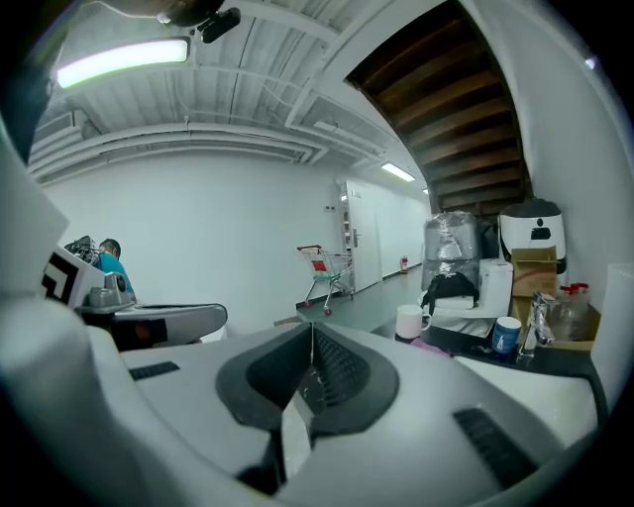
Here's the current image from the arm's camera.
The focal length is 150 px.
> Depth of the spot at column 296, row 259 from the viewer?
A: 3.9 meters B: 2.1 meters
B
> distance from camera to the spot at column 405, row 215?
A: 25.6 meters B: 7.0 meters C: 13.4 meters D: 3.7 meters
D
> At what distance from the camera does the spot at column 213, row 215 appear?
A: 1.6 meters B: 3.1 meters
A
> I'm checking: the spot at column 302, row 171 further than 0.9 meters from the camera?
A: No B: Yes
B
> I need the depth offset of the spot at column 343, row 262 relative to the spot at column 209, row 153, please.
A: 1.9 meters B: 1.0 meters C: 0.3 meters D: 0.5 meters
B
